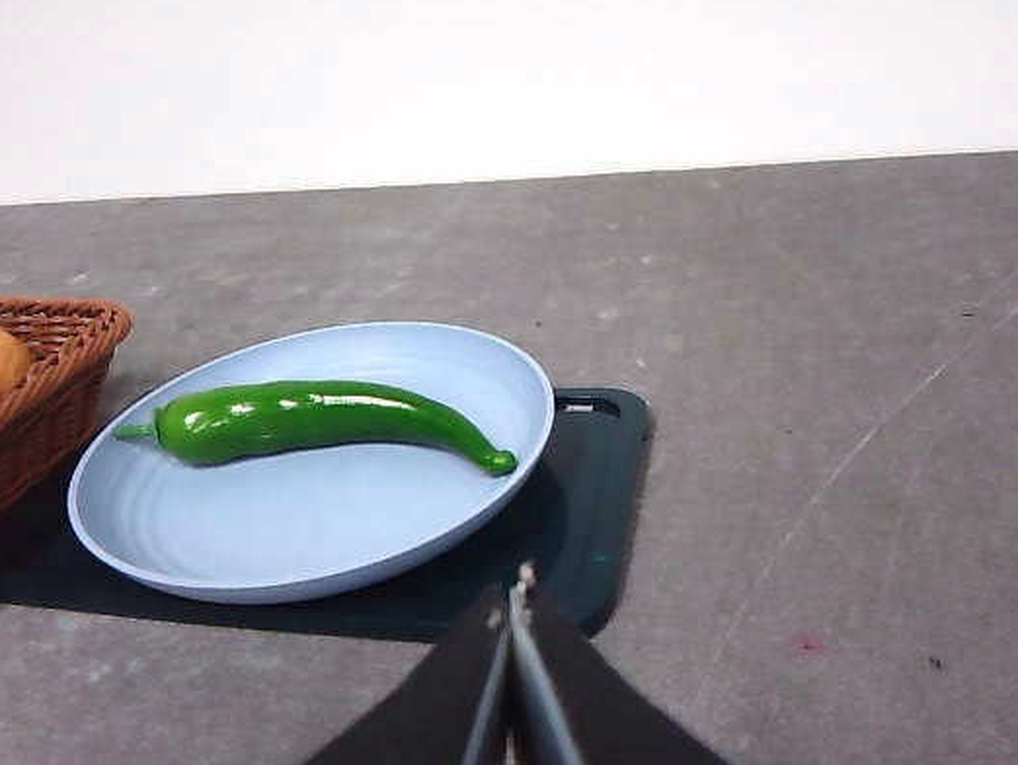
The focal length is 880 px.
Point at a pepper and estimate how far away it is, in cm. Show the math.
Position in the image: (211, 426)
Opposite edges: (153, 417), (479, 430)
Span in pixels = √((479 - 153)² + (430 - 417)²) = 326 px
True span ≈ 14.3 cm
Depth = focal length × true span / span in pixels = 880 × 14.3 / 326 = 38.6 cm
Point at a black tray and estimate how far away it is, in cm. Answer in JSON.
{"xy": [566, 520], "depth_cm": 33.9}
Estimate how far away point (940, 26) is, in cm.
61.7
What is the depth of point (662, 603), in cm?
30.2
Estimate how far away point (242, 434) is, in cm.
38.4
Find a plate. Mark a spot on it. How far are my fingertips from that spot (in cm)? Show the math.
Where the fingertips would meet: at (517, 649), depth ≈ 12.3 cm
Plate: at (324, 520), depth ≈ 35.3 cm
Ahead = object depth - fingertip depth = 35.3 - 12.3 = 23.0 cm
Right of the fingertips ≈ -7.6 cm
Down from the fingertips ≈ 0.3 cm
Distance = √(ahead² + right² + down²) = √(23.0² + (-7.6)² + 0.3²) = 24.2 cm
